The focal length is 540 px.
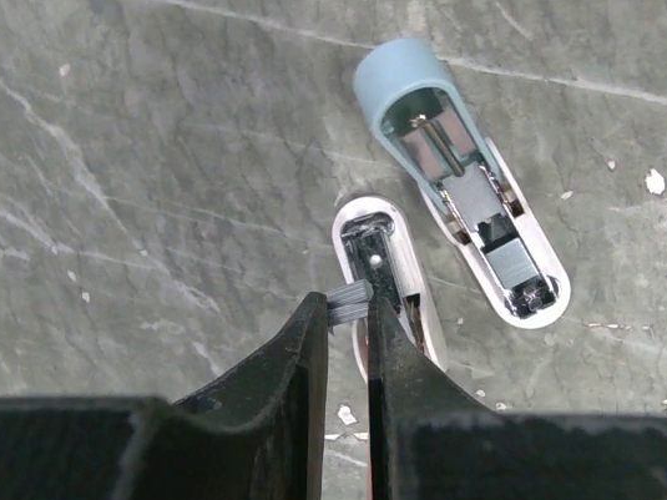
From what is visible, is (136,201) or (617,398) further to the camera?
(136,201)

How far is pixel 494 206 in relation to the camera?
168 mm

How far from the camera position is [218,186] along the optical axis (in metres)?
0.21

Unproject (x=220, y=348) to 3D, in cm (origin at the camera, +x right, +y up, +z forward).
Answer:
(-4.6, -4.0, 22.6)

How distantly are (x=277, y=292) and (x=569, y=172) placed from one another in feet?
0.38

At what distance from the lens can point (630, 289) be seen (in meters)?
0.18

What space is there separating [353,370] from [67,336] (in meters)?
0.13

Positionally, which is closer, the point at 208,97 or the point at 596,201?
the point at 596,201

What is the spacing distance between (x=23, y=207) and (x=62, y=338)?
0.194 feet

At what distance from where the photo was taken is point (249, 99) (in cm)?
20.3

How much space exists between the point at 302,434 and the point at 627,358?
5.79 inches

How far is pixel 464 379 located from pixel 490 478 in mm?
178

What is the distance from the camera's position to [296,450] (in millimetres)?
80

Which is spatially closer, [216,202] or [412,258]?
[412,258]

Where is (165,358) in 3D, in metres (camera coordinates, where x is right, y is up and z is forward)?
(-0.070, -0.046, 0.233)

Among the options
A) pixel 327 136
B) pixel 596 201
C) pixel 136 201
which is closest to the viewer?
pixel 596 201

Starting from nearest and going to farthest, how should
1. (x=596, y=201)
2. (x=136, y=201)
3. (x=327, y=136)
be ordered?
(x=596, y=201) → (x=327, y=136) → (x=136, y=201)

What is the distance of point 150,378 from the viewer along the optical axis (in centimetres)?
23.7

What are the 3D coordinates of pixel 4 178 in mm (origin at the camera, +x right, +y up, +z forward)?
(-140, 30, 239)

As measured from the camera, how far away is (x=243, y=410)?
0.07m

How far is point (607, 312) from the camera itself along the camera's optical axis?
0.18 metres

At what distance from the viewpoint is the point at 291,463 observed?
2.96 inches

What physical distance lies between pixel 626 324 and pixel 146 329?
18.9 centimetres
